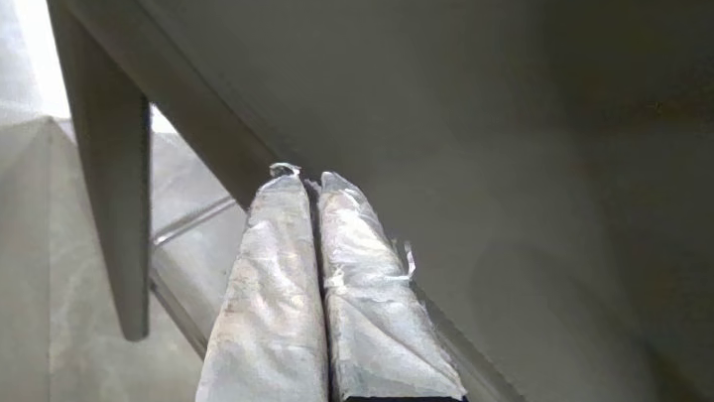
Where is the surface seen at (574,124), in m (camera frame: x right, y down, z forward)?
(0.087, -0.031, 0.283)

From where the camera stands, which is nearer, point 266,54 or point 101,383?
point 266,54

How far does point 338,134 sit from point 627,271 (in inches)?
4.59

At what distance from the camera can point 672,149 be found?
28.8cm

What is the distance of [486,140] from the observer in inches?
10.60

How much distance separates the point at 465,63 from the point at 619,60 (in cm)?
7.2

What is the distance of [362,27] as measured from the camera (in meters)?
0.284

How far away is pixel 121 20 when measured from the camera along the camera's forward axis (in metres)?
0.278

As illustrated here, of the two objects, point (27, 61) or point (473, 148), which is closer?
point (473, 148)

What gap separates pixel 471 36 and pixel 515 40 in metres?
0.020

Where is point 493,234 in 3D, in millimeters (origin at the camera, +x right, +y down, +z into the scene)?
(48, 12, 246)

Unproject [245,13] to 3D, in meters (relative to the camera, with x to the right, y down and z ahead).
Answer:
(-0.048, -0.080, 0.274)

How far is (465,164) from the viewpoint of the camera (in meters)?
0.261

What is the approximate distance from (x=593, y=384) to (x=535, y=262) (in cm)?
4.6

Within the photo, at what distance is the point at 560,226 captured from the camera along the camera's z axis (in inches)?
10.05

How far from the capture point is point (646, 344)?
0.236m

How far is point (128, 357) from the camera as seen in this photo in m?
0.727

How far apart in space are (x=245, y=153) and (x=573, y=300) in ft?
0.427

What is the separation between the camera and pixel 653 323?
0.242m
